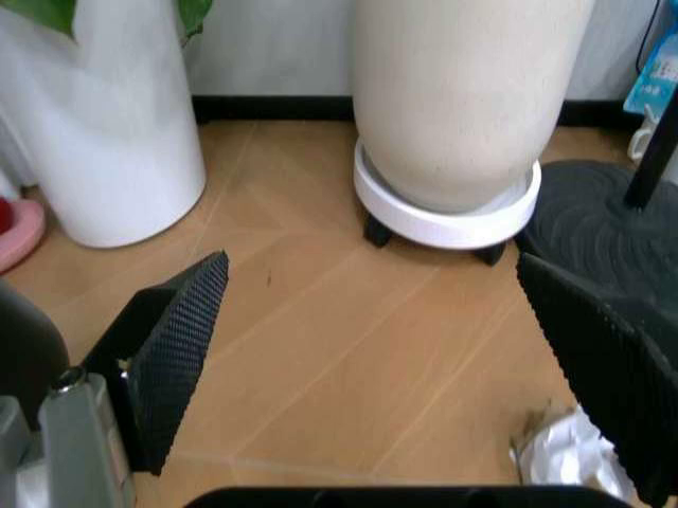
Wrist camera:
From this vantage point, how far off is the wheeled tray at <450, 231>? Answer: roughly 25.2 in
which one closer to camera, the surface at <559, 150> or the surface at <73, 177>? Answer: the surface at <73, 177>
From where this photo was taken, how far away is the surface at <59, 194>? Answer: roughly 27.8 in
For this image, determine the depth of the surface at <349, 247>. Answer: roughly 29.9 in
